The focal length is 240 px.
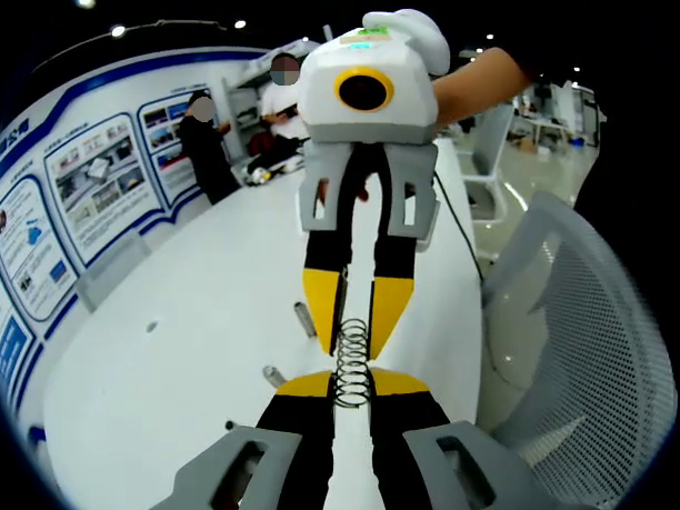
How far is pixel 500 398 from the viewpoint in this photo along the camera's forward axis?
0.598 feet

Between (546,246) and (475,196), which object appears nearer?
(546,246)

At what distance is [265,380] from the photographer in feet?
0.84

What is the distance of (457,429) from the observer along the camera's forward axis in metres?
0.05

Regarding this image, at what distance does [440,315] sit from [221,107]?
9.840 feet

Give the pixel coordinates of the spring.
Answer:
(351,342)

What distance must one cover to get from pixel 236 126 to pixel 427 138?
9.901 feet

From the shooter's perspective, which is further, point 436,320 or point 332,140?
point 436,320

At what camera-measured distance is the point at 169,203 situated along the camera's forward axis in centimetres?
179.9

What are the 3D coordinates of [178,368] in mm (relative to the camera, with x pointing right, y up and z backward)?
(-267, -183, -286)

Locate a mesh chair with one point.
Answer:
[582, 345]

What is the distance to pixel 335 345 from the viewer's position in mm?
126

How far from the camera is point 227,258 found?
0.56 m

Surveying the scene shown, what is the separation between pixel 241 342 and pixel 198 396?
0.11 m

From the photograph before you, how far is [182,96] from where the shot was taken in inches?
63.80

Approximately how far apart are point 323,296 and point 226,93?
10.243ft

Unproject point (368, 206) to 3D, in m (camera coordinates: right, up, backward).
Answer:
(0.075, 0.130, -0.613)

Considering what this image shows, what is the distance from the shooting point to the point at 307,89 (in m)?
0.10
